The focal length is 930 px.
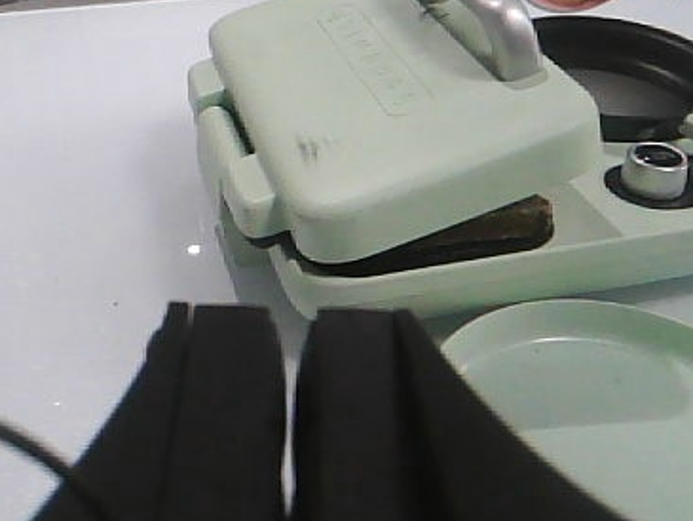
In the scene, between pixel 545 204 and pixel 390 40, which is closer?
pixel 545 204

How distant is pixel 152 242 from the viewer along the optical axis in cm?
57.7

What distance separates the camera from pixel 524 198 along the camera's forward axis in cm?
46.0

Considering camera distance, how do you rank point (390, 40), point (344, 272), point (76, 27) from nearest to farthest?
point (344, 272)
point (390, 40)
point (76, 27)

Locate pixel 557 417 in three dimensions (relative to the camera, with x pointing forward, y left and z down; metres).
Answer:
(0.465, -0.100, 0.074)

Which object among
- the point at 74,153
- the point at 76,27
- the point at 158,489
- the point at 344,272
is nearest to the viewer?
the point at 158,489

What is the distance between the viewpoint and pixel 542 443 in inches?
17.73

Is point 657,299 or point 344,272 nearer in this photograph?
point 344,272

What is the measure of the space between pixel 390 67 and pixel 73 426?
24.9 cm

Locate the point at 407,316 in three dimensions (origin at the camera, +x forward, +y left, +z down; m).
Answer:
(0.116, -0.007, 0.007)

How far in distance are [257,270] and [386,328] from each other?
1.462 feet

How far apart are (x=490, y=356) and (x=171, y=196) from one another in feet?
0.81

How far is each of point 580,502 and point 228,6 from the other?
87.7 centimetres

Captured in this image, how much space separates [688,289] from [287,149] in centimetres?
25.3

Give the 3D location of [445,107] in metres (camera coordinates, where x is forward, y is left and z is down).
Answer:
(0.472, -0.051, -0.078)

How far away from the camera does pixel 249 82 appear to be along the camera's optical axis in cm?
53.9

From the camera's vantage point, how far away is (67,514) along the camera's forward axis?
7.7cm

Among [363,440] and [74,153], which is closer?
[363,440]

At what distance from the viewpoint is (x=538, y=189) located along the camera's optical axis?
0.46 metres

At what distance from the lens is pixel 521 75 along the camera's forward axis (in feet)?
1.56

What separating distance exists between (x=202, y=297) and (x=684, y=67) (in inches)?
14.74

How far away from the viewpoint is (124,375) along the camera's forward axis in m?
0.48

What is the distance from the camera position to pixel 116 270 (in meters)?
0.55
